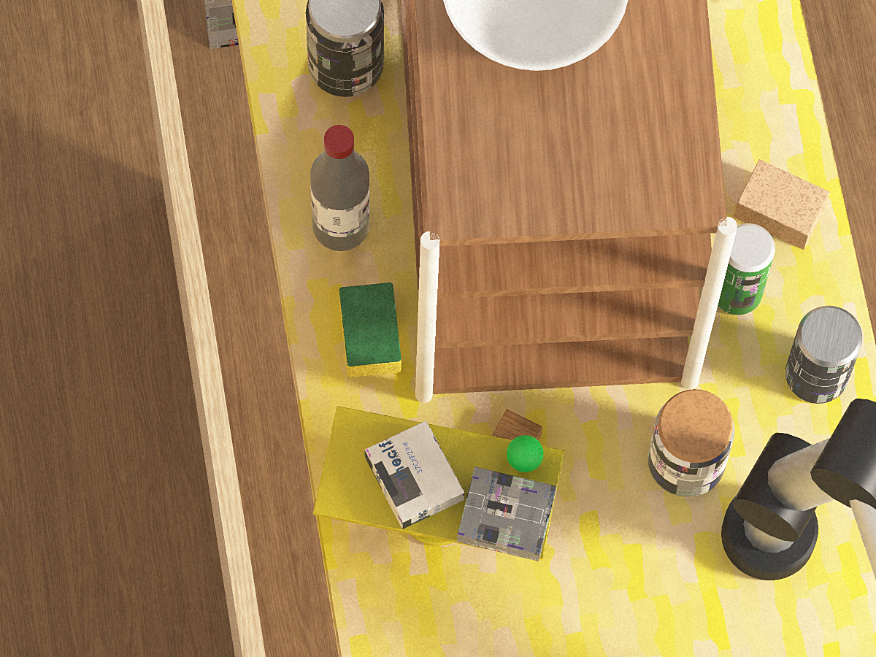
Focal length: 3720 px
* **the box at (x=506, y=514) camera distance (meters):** 3.7
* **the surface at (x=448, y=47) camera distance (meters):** 3.5
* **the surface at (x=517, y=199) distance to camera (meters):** 3.4
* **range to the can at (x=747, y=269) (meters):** 3.8
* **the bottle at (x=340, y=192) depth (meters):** 3.8
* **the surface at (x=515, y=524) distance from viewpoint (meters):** 3.7
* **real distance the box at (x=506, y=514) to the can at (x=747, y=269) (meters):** 0.4
